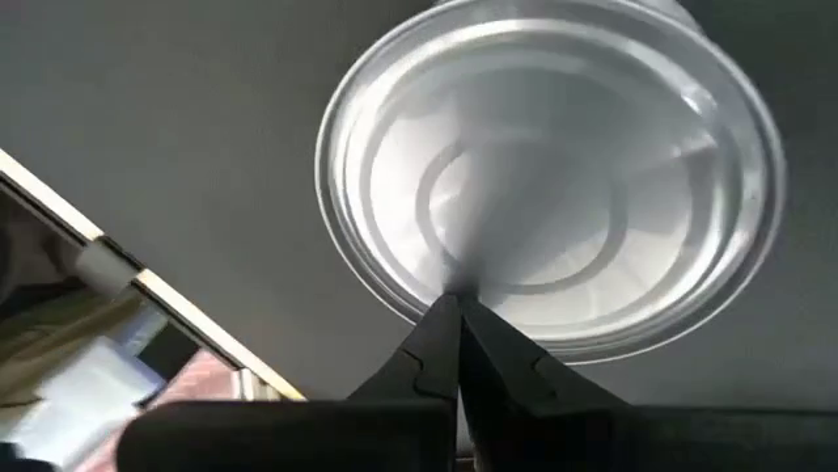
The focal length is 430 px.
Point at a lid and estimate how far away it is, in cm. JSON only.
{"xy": [551, 159], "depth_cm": 10.0}
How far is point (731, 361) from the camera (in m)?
0.13
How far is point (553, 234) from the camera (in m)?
0.11
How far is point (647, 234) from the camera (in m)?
0.10
